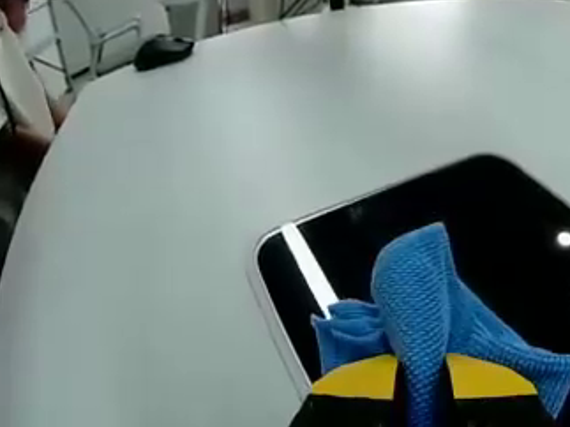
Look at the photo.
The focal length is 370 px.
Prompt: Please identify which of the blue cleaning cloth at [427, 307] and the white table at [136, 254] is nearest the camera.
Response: Going with the blue cleaning cloth.

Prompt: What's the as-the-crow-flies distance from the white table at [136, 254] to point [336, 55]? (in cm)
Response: roughly 31.0 centimeters

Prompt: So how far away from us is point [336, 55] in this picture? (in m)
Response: Somewhere near 0.396 meters.

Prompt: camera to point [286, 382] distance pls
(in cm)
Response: It's about 13.7 centimeters away.

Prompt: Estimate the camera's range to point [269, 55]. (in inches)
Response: Looks like 17.2 inches.

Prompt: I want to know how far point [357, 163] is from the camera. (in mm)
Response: The camera is 232 millimeters from point [357, 163].

